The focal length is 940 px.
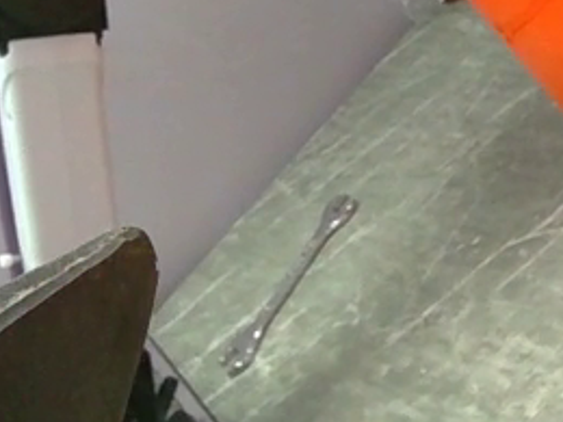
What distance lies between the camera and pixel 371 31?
94.8 cm

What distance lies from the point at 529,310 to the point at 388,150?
0.27 meters

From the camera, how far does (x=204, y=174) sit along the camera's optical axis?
0.92m

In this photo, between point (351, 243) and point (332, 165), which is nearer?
point (351, 243)

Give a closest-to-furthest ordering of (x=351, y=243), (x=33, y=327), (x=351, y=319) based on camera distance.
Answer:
(x=33, y=327)
(x=351, y=319)
(x=351, y=243)

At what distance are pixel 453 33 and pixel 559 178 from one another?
0.28m

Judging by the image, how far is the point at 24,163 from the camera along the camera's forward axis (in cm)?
54.3

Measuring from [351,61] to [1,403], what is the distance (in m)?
0.86

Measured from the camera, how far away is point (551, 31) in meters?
0.32

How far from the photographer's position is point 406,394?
1.961ft

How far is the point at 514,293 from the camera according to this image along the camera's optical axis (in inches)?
23.04

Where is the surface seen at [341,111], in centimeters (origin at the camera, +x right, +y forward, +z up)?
(6.0, 92.1, 9.8)

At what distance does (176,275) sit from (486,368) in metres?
0.42

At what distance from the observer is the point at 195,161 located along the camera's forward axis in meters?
0.91

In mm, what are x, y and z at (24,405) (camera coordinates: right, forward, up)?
(-27, 111, -21)

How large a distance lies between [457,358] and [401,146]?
26.0 centimetres

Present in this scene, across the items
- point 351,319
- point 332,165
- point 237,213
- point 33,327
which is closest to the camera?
point 33,327

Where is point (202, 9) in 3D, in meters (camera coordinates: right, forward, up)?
(-0.070, 0.877, 0.186)

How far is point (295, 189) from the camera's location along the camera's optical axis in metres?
0.88

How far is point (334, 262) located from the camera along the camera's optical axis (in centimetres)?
75.2

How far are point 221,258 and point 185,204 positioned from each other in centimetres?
6.8

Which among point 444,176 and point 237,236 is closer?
point 444,176

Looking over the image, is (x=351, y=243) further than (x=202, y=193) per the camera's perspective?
No
